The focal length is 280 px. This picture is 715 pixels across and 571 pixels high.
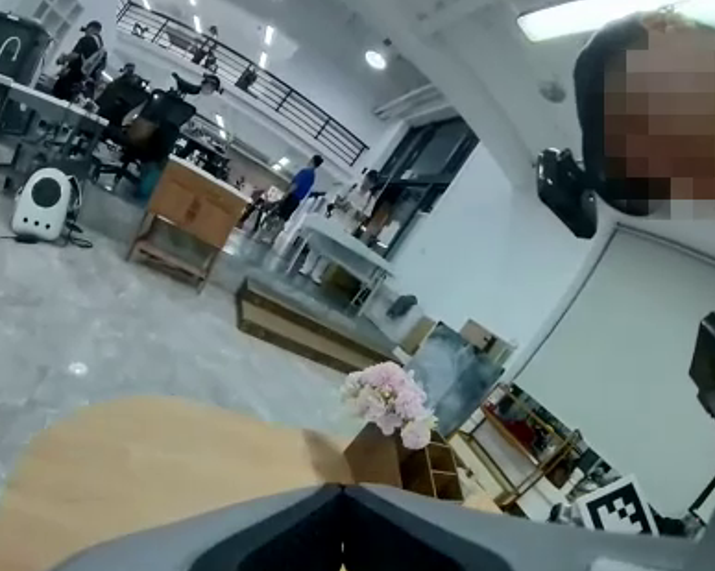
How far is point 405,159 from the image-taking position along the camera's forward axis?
563.5 centimetres

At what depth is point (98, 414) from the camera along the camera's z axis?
23.4cm

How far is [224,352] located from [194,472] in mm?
1259

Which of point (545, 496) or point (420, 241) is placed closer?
point (545, 496)

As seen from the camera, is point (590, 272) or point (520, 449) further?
point (590, 272)

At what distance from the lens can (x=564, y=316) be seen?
222.1 cm

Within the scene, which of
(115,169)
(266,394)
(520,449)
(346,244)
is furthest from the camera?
(346,244)

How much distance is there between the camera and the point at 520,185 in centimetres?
307.6

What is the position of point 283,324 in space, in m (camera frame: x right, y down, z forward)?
(-0.568, 0.289, 2.079)

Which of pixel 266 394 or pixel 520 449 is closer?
pixel 266 394

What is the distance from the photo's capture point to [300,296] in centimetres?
256.0

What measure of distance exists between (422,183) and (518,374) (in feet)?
12.53

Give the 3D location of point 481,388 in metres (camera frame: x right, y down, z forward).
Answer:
(1.031, 0.814, 2.077)

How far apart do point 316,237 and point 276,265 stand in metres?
0.62

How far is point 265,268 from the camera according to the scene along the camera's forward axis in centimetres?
256.0

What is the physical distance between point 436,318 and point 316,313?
4.554 feet

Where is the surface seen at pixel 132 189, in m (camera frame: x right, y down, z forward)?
(-2.092, -1.013, 2.201)

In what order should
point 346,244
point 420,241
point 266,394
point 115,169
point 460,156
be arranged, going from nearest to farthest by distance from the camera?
point 266,394 → point 115,169 → point 346,244 → point 420,241 → point 460,156

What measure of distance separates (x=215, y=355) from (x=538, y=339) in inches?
99.76

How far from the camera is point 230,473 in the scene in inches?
11.19

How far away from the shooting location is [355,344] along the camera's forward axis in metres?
2.58

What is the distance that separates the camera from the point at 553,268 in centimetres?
234.5

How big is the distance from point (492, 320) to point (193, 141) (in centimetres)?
371.9
